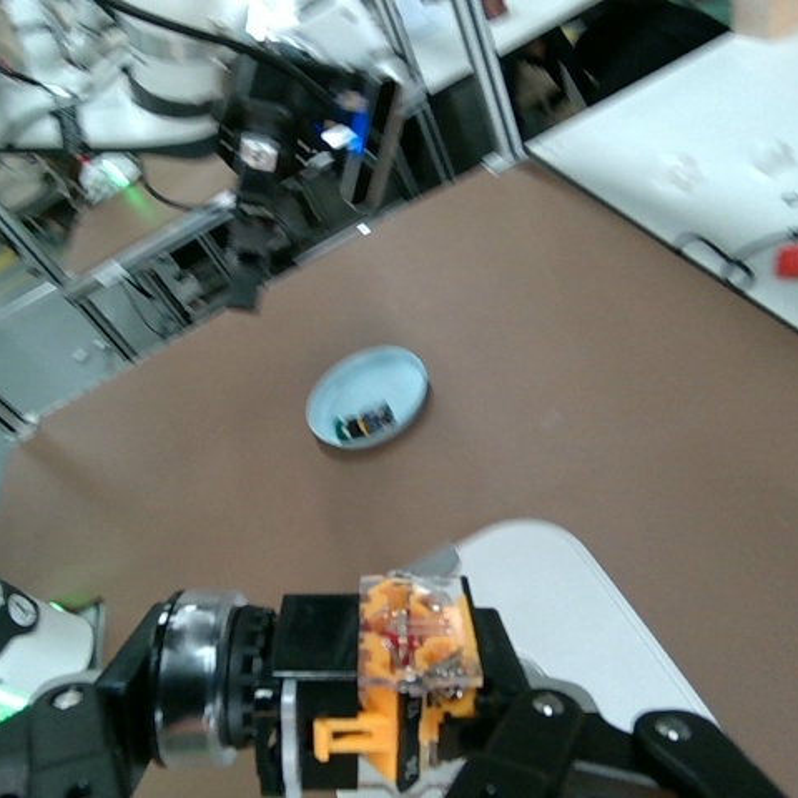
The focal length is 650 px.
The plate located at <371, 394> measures 18.3 centimeters across.
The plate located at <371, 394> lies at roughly 93.5 centimeters from the camera.
